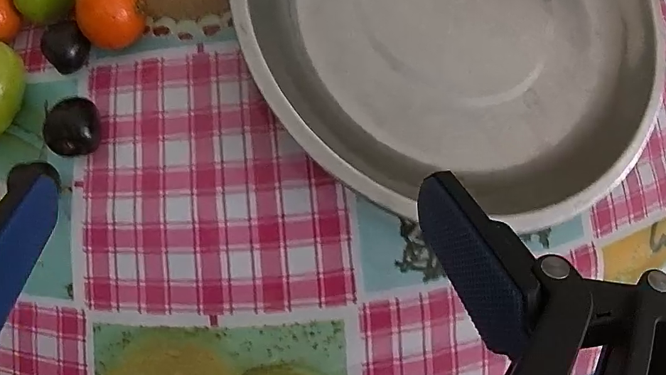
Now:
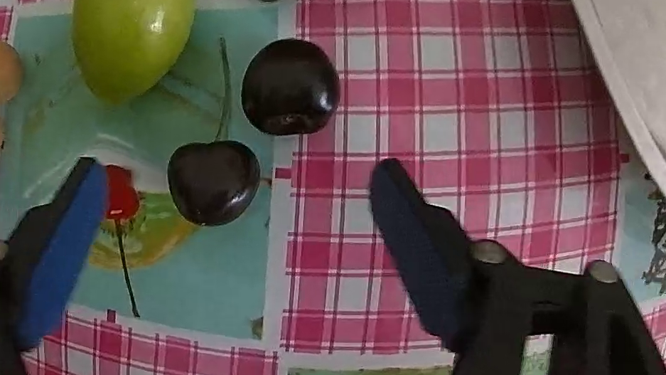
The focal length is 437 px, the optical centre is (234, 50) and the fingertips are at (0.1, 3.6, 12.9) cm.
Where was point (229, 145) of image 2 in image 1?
[40, 165]
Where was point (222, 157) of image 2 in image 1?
[35, 172]
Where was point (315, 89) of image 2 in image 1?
[82, 126]
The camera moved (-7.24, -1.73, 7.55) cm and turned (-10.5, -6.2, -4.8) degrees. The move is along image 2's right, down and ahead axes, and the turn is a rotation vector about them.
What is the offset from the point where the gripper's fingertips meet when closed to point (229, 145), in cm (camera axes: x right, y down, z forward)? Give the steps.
In image 1: (40, 165)
Lens distortion: too large to triangulate
Depth by eye: about 12.5 cm
Right of the camera = (x - centre x) * depth / focal length = (229 - 234) * 12.5 / 437 = -0.1 cm
Down from the camera = (y - centre y) * depth / focal length = (145 - 50) * 12.5 / 437 = 2.7 cm
From the fingertips = (right, down, depth) - fingertips = (-0.1, 2.7, 12.5) - (0.1, 3.6, 12.9) = (-0.2, -0.9, -0.4) cm
Between the fingers? yes
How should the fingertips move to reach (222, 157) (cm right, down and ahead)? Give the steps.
In image 1: (35, 172)
Lens distortion: too large to triangulate
Depth by eye: about 12.1 cm
Right of the camera = (x - centre x) * depth / focal length = (222 - 234) * 12.1 / 437 = -0.3 cm
Down from the camera = (y - centre y) * depth / focal length = (157 - 50) * 12.1 / 437 = 3.0 cm
From the fingertips = (right, down, depth) - fingertips = (-0.3, 3.0, 12.1) - (0.1, 3.6, 12.9) = (-0.4, -0.6, -0.8) cm
Between the fingers? yes
